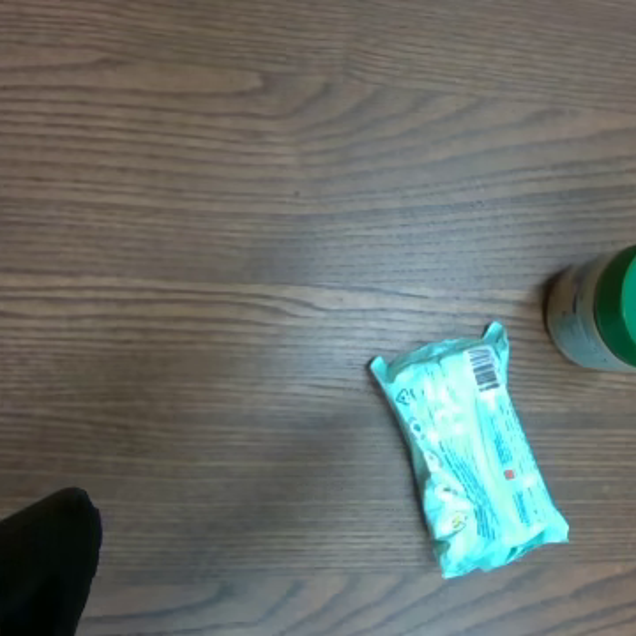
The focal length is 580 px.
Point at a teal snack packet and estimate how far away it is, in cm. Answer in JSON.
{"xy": [492, 513], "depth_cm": 30.9}
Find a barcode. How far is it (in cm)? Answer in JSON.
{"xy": [483, 368], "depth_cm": 31.8}
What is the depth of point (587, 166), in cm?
36.5
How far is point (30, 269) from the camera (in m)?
0.299
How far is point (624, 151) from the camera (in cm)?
37.1
